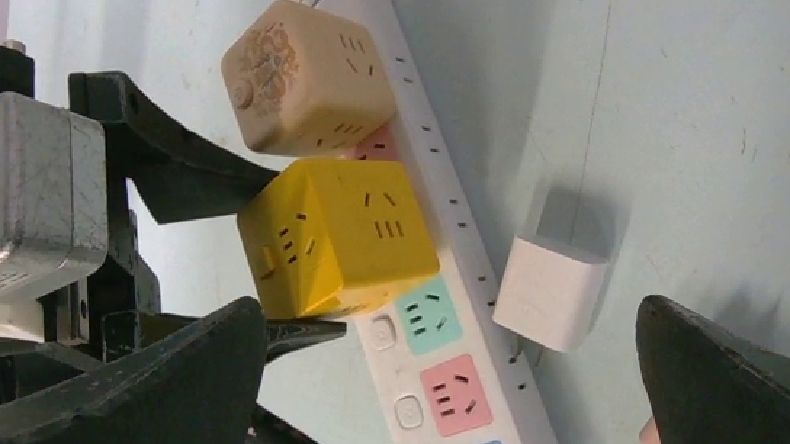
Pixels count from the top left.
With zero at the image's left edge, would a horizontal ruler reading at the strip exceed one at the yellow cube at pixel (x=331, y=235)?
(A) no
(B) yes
(B) yes
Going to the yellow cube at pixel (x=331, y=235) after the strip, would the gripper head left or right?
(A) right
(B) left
(B) left
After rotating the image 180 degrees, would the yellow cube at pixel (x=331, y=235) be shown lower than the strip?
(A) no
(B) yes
(B) yes
